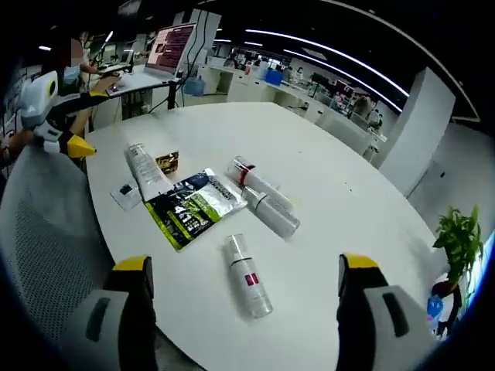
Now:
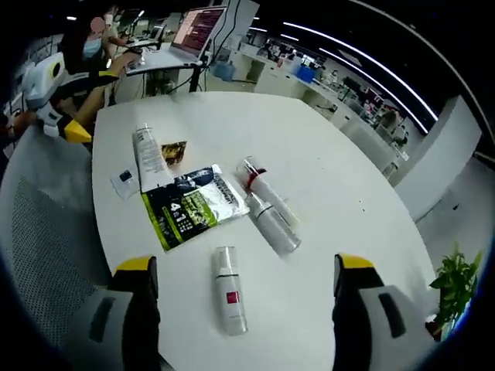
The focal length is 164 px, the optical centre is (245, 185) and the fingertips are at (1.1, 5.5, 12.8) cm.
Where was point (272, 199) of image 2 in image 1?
[266, 189]
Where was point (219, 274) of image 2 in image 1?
[233, 261]
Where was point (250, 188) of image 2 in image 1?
[244, 183]
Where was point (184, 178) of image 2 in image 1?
[181, 184]
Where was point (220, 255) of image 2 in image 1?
[230, 244]
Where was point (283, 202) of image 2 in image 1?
[276, 190]
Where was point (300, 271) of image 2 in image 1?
[305, 249]
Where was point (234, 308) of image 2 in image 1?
[255, 288]
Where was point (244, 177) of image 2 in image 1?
[236, 175]
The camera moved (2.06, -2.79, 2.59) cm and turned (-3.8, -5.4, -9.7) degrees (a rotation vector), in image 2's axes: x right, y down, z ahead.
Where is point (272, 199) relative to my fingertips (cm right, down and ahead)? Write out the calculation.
In image 1: (266, 189)
Lens distortion: small
Without the rotation = (266, 189) rotated by (3.8, 5.4, 9.7) degrees = (282, 183)
Parallax in y = 183 - 199 = -16 px
Pixels from centre = 183 - 185 = -2 px
Depth = (focal length · move down - pixels from centre · move ahead) / parallax = (164 · (-2.79) - (-2) · 2.59) / (-16) = (-457.56 - (-5.18)) / (-16) = -452.38 / (-16) = 28.3 cm
Right of the camera ≈ 4.8 cm
Down from the camera ≈ 2.5 cm
Offset = (right, down, depth) - fingertips = (4.8, 2.5, 28.3) - (1.1, 5.5, 12.8) = (3.7, -3.0, 15.5) cm
Would closing now pinch that exact spot? no
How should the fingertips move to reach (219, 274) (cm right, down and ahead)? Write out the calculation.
In image 1: (233, 261)
Lens distortion: too large to triangulate
Depth ≈ 18.0 cm
Right of the camera ≈ -3.3 cm
Down from the camera ≈ 11.2 cm
Offset = (right, down, depth) - fingertips = (-3.3, 11.2, 18.0) - (1.1, 5.5, 12.8) = (-4.4, 5.7, 5.2) cm
Would closing now pinch that exact spot? no
